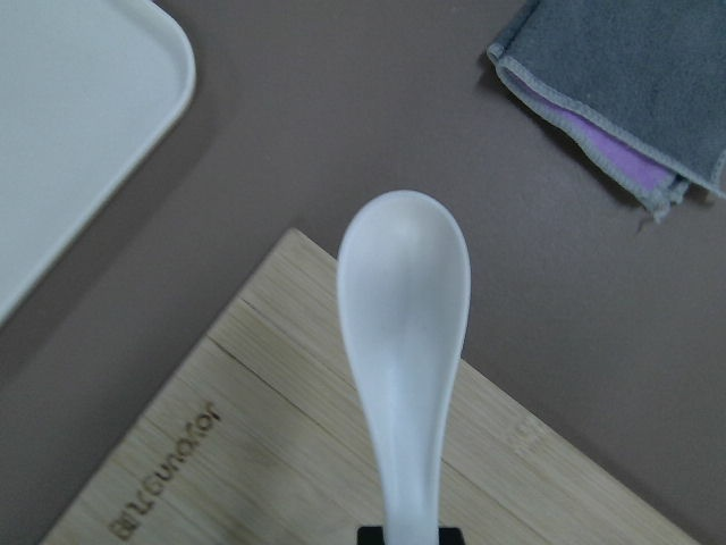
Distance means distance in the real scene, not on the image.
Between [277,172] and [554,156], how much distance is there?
141 mm

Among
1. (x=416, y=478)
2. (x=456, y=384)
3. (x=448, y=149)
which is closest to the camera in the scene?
(x=416, y=478)

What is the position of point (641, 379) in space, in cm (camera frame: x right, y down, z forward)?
(13.7, 5.4, 26.0)

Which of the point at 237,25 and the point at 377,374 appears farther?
the point at 237,25

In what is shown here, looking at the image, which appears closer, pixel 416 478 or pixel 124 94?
pixel 416 478

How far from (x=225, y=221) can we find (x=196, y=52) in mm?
88

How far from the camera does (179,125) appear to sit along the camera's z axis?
0.26 metres

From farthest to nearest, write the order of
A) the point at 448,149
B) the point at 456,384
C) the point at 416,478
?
1. the point at 448,149
2. the point at 456,384
3. the point at 416,478

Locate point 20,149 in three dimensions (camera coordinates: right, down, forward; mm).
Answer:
(-167, -59, 254)

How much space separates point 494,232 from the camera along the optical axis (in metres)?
0.26

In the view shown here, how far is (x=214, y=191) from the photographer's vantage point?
10.18 inches

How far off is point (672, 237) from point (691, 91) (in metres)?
0.07

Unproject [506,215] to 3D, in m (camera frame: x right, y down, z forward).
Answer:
(0.072, -0.028, 0.265)

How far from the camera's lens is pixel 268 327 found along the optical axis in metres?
0.24

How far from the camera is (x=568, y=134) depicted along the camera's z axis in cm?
26.4

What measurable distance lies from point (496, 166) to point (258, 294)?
0.443 ft

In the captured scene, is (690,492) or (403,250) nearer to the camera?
(403,250)

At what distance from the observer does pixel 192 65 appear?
25.2 cm

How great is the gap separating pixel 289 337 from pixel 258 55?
0.471 ft

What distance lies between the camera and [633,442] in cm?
25.7

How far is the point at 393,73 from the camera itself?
269mm

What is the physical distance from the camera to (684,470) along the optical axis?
25.7 cm

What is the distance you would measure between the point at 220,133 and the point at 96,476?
168 millimetres
